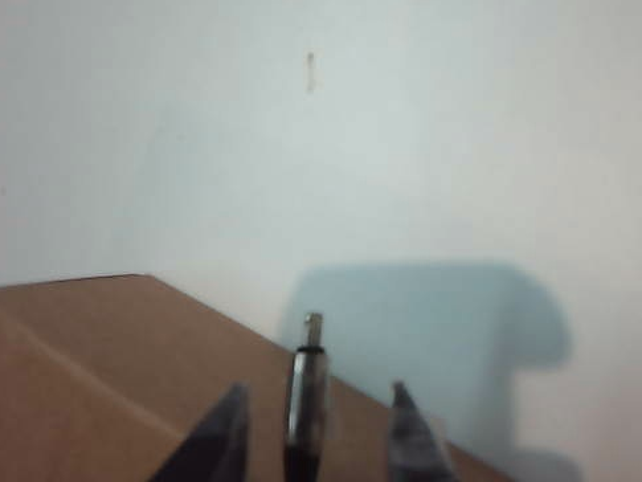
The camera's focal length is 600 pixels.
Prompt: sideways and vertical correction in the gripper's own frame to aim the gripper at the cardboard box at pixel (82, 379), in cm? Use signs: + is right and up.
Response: -5.8, -3.0

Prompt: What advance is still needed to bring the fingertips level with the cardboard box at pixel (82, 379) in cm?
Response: 3.1

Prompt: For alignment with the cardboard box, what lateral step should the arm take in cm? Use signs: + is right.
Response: -5.8

